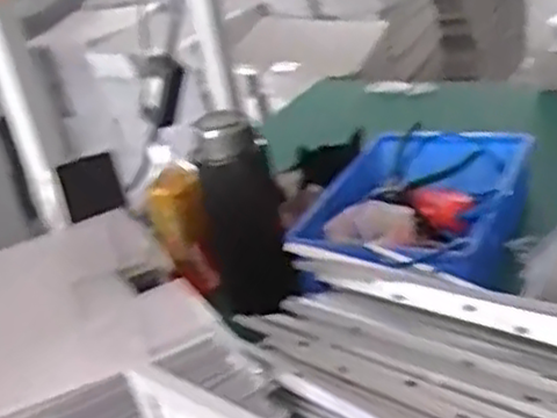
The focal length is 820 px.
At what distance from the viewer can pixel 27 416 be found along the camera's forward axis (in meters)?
0.53

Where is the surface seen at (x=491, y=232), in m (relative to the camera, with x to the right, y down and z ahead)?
(0.206, 0.023, 0.790)

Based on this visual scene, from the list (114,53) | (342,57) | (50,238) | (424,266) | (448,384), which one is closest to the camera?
(448,384)

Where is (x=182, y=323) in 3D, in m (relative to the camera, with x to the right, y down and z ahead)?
(-0.069, 0.083, 0.594)

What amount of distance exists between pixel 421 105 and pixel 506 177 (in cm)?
49.7

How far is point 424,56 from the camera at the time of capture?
6.857 ft

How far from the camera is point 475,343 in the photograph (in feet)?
2.12

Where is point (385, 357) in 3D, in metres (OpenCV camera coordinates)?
(0.086, 0.118, 0.655)

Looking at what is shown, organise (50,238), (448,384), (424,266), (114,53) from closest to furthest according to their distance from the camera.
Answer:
1. (448,384)
2. (424,266)
3. (50,238)
4. (114,53)

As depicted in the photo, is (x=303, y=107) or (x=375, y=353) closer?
(x=375, y=353)

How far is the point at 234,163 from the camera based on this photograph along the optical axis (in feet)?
2.70

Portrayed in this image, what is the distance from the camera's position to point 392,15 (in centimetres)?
189.4

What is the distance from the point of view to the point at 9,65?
776 millimetres

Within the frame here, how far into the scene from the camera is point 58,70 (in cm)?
183.8

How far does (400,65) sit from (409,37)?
0.07m

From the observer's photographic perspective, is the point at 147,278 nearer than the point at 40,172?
Yes

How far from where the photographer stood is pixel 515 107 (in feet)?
4.84

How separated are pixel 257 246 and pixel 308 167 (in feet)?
0.54

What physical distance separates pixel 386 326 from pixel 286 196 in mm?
314

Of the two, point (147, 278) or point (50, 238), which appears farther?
point (50, 238)

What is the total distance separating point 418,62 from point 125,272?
153.2 cm

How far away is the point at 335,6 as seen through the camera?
1.95 meters

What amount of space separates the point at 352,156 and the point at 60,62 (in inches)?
42.12
